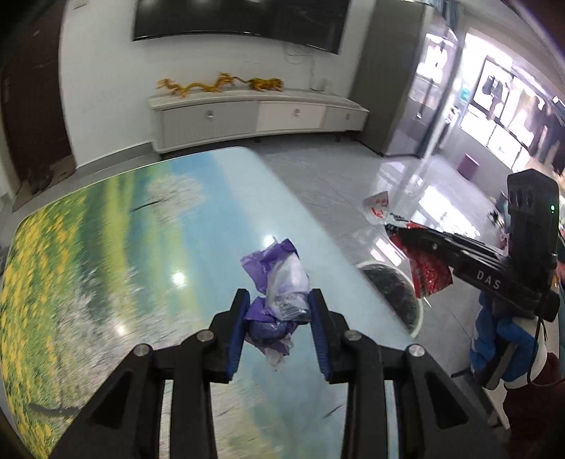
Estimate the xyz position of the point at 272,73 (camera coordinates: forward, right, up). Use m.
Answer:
(1.291, -0.054, 1.240)

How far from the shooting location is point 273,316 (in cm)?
10.3

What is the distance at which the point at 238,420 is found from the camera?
144mm

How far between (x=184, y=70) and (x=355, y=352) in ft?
5.040

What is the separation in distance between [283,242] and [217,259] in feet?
0.491

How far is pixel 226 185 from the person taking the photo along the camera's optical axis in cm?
35.5

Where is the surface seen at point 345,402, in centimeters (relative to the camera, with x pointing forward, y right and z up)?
(16.6, 6.7, -16.8)

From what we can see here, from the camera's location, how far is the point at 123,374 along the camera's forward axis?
2.04 inches

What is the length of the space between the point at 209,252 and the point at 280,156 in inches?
50.98

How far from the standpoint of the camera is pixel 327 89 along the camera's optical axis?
1.599 metres

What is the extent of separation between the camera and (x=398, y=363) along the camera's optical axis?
0.064 metres

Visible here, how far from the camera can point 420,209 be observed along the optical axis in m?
1.357

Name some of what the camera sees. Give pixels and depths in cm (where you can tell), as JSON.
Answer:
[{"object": "table", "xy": [106, 246], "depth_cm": 23.4}, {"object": "white low cabinet", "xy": [254, 120], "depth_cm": 125.2}, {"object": "dark screen", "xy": [239, 18]}]

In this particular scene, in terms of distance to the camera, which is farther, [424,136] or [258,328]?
[424,136]

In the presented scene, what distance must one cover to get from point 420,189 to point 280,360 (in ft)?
6.551

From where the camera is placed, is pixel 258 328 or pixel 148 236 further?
pixel 148 236

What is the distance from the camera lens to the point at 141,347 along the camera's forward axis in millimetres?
68

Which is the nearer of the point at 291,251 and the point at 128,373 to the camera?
the point at 128,373
